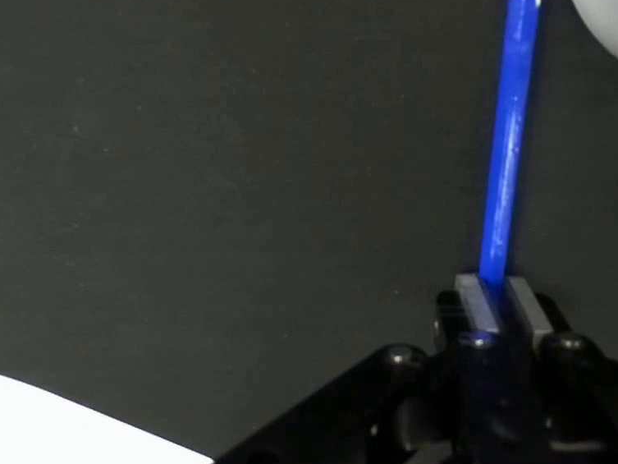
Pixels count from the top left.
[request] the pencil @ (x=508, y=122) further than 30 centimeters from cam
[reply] no
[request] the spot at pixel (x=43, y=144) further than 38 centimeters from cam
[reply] no
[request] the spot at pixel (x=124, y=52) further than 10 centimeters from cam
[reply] yes
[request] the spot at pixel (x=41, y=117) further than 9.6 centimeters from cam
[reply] yes
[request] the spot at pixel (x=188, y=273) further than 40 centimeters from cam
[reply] no
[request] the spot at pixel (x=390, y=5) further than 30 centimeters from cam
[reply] no
